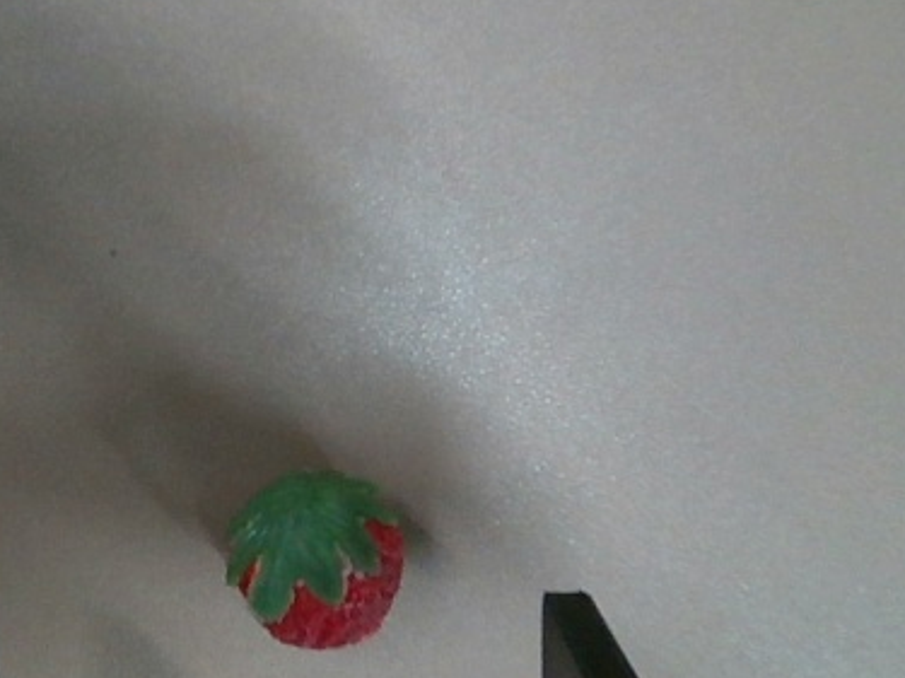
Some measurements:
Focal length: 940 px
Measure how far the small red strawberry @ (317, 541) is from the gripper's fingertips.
0.017m
